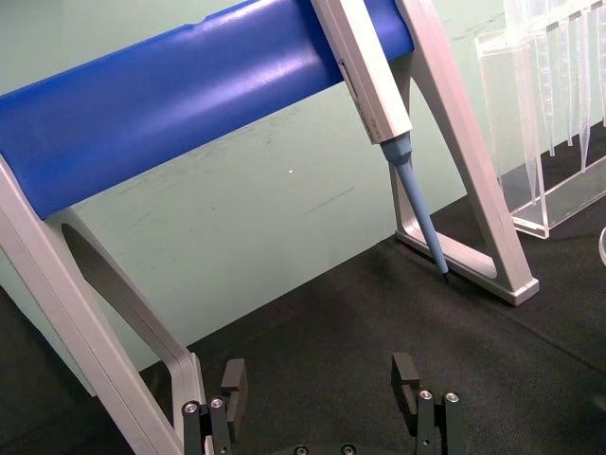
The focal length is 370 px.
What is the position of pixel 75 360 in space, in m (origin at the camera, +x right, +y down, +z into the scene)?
(-0.133, 0.081, 0.215)

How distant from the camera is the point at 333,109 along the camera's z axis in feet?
2.313

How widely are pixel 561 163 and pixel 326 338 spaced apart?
340 millimetres

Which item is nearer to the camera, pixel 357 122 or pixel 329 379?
pixel 329 379

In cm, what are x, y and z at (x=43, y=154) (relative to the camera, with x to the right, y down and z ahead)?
(-14.9, -3.8, 21.0)

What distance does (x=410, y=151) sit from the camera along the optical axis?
0.242 metres

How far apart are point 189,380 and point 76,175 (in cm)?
22.5

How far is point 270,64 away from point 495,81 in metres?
0.201

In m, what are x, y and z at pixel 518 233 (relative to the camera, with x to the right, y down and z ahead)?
(0.209, 0.012, 0.362)

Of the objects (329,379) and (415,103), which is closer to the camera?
(329,379)

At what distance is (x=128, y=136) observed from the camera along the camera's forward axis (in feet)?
0.718

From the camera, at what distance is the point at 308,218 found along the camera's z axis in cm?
76.7

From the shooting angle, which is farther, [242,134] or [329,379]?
[242,134]

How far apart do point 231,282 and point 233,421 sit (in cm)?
62.5

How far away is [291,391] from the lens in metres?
0.312

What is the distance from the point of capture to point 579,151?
43.5cm

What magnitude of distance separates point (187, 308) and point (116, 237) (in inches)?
7.75

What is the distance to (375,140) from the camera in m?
0.234

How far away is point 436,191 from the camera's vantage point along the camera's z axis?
84.1 cm

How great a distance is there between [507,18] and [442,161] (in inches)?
21.55

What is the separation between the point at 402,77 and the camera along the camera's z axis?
284 millimetres

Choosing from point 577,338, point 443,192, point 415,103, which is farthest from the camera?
point 443,192

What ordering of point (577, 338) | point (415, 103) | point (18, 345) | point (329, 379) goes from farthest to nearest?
point (415, 103), point (18, 345), point (329, 379), point (577, 338)
